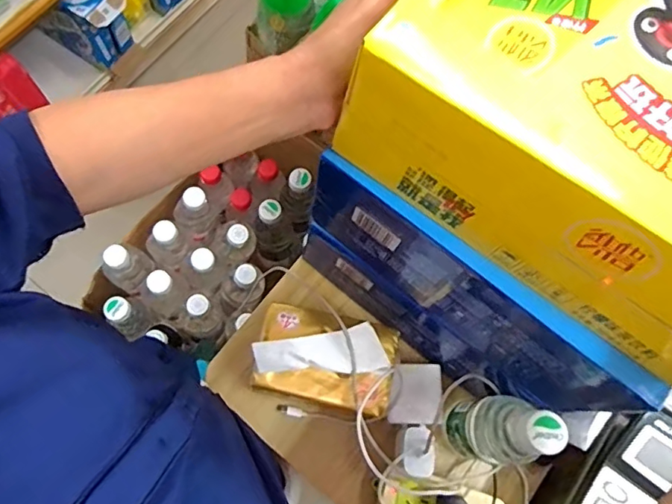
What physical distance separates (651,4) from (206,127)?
25.8cm

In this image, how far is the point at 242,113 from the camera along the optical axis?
32.4 centimetres

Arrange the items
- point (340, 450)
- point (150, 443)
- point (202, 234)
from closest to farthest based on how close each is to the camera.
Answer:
point (150, 443)
point (340, 450)
point (202, 234)

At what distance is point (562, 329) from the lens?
0.36 metres

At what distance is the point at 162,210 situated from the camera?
32.14 inches

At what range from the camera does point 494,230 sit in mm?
334

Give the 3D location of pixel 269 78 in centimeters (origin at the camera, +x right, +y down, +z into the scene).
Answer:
(-4.1, -10.6, 31.8)

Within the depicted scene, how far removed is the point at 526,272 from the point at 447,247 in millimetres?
55

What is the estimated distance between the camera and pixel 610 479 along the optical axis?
19.10 inches

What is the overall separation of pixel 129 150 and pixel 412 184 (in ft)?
0.59

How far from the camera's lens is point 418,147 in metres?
0.31

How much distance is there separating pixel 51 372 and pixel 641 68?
13.04 inches

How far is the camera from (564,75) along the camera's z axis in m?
0.28

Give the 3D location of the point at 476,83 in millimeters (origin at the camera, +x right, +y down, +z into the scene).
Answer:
(71, -85, 272)

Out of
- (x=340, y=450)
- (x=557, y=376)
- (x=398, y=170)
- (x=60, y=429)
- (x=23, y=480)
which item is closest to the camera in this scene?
(x=23, y=480)

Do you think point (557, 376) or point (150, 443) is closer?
point (150, 443)

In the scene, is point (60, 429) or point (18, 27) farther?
point (18, 27)

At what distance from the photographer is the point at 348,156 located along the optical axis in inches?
14.29

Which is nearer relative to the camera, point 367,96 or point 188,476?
point 188,476

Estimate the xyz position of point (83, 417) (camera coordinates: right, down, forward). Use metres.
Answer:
(-0.117, 0.077, 0.235)

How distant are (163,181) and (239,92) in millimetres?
84

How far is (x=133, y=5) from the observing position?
1394mm

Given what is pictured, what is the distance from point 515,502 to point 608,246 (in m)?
0.38
